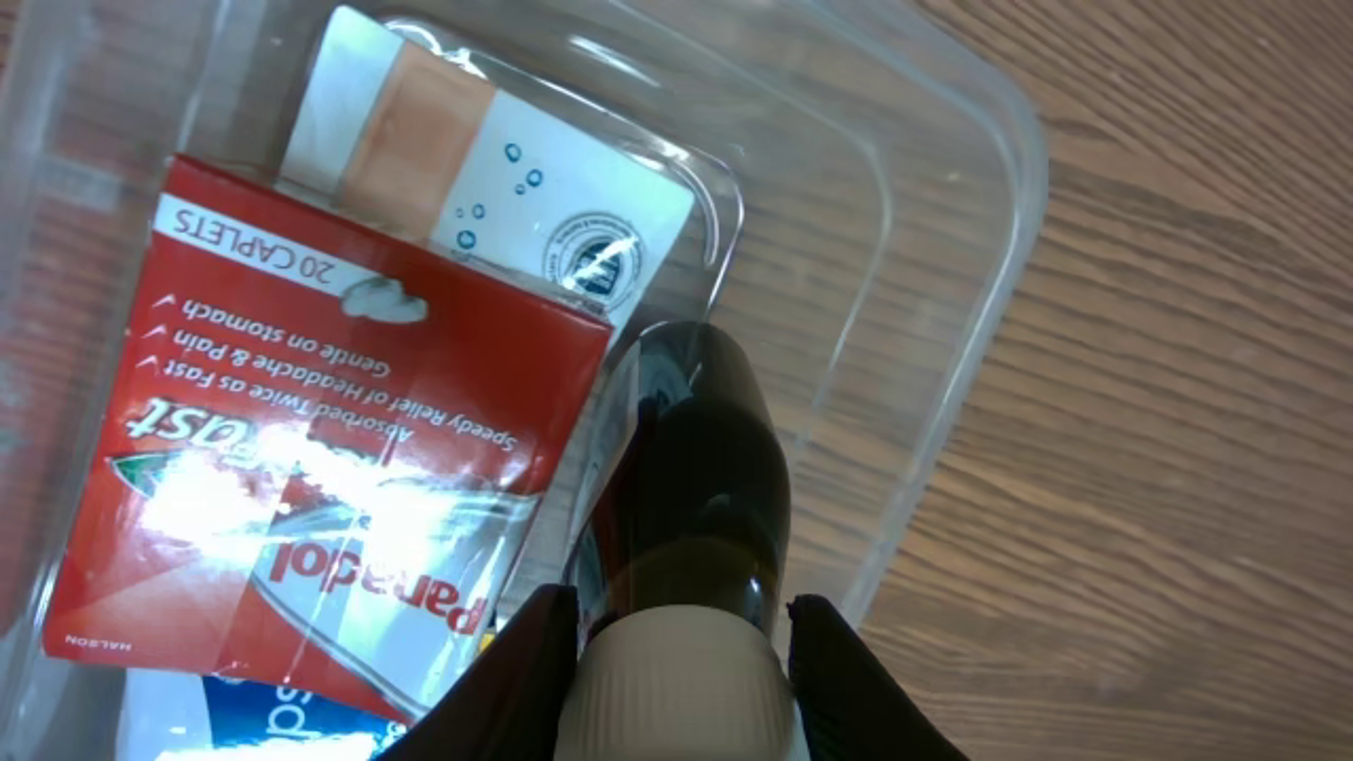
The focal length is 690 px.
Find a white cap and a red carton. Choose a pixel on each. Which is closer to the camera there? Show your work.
White cap: at (679, 694), depth ≈ 7.1 cm
Red carton: at (349, 390), depth ≈ 11.2 cm
Depths: 7.1 < 11.2
Closer to the camera: white cap
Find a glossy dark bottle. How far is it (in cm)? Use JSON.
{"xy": [683, 537], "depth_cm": 9.3}
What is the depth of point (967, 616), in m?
0.267
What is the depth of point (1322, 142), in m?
0.254
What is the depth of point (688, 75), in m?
0.185
